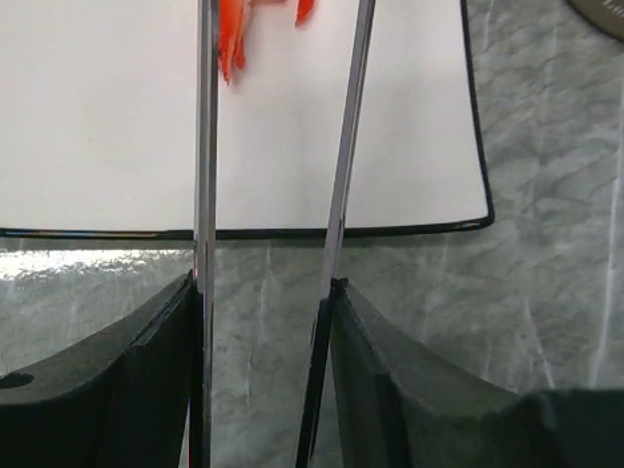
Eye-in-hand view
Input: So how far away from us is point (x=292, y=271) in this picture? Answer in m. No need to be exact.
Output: 0.22
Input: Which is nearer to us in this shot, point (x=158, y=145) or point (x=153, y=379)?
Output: point (x=153, y=379)
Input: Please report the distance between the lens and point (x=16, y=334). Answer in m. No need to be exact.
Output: 0.21
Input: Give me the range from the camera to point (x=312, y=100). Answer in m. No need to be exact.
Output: 0.22
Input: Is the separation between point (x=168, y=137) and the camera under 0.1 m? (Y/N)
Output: N
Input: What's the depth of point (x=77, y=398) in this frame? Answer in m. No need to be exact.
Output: 0.06
